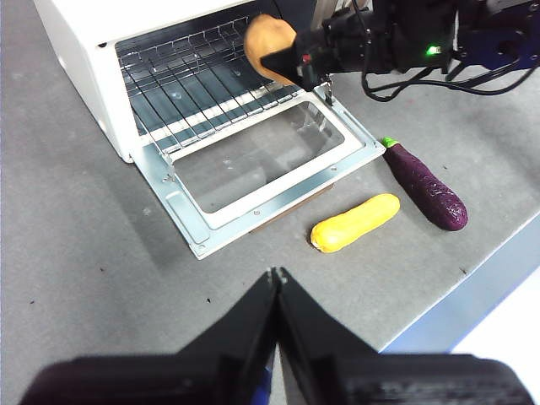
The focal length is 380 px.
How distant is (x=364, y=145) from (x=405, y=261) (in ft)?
0.53

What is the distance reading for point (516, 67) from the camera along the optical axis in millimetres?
311

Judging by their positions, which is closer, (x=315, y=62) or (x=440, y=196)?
(x=315, y=62)

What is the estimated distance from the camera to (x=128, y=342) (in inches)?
15.58

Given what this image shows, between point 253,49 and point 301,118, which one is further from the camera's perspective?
point 301,118

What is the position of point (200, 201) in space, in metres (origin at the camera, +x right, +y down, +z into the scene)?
(-0.097, -0.002, 0.488)

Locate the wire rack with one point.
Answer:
[190, 89]

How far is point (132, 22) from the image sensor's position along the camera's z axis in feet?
1.09

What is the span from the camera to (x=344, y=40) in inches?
15.36

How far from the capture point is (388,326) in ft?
1.44

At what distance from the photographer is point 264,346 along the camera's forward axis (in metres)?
0.10

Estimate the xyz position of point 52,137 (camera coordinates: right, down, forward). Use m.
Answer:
(-0.295, -0.086, 0.508)

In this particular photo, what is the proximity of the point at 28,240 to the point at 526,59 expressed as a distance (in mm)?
519

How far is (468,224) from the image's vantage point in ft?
1.72

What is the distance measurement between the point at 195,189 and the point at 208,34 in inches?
10.90

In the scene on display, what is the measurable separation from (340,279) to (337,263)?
0.067 ft

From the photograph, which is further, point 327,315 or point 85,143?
point 85,143

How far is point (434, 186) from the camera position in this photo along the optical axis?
1.650ft
